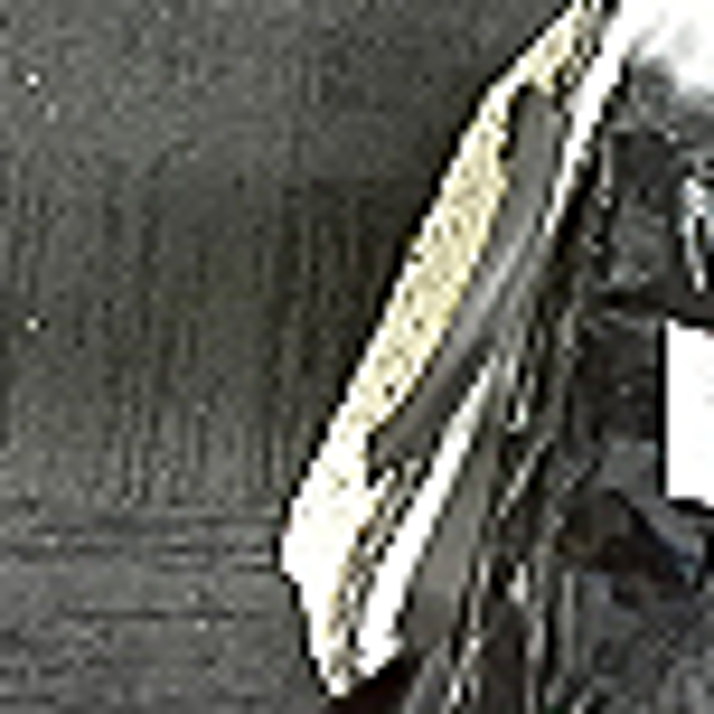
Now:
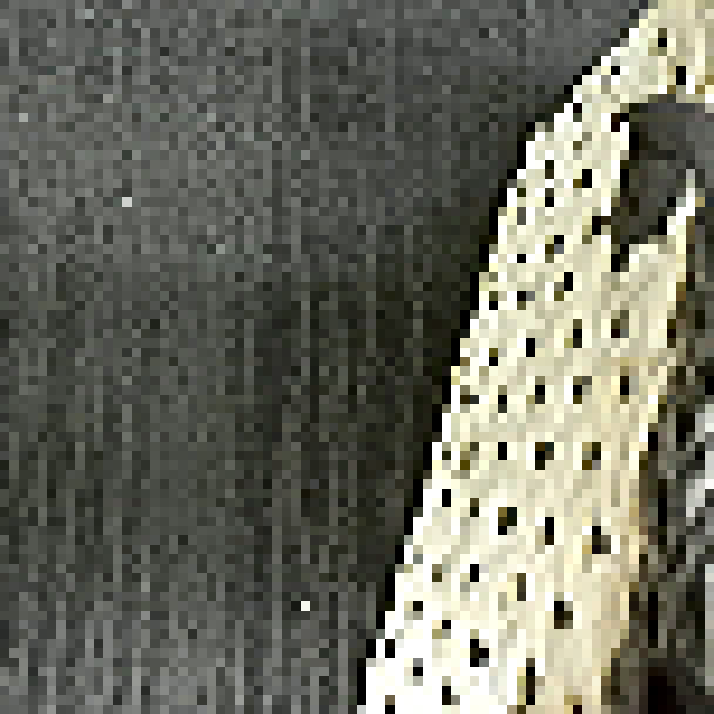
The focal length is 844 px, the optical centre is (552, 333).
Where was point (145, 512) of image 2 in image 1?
[200, 362]
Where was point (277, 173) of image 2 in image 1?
[294, 135]
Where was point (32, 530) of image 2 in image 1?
[127, 366]
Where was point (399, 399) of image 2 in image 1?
[371, 299]
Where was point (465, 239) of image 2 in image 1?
[420, 188]
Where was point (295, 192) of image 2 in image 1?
[307, 150]
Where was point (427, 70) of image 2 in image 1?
[404, 65]
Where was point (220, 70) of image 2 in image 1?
[258, 60]
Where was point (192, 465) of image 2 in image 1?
[229, 333]
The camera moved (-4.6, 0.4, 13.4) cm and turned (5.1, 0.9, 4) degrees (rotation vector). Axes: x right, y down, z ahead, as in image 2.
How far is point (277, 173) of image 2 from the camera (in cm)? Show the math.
In image 1: (294, 135)
Lens distortion: small
Without the rotation = (294, 135) rotated by (-5.1, -0.9, -4) degrees = (273, 231)
Disparity in y = 231 - 173 = 58 px
Pixels from centre = 231 - 333 = -102 px
Depth = (focal length * move down - pixels from centre * move ahead) / disparity = (844 * 0.4 - (-102) * 13.4) / 58 = (337.6 - (-1366.8)) / 58 = 1704.4 / 58 = 29.4 cm
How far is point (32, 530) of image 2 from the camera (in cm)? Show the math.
In image 1: (127, 366)
Lens distortion: small
Without the rotation = (127, 366) rotated by (-5.1, -0.9, -4) degrees = (112, 473)
Disparity in x = 112 - 32 = 80 px
Pixels from centre = 112 - 552 = -440 px
Depth = (focal length * move right - pixels from centre * move ahead) / disparity = (844 * (-4.6) - (-440) * 13.4) / 80 = (-3882.4 - (-5896)) / 80 = 2013.6 / 80 = 25.2 cm
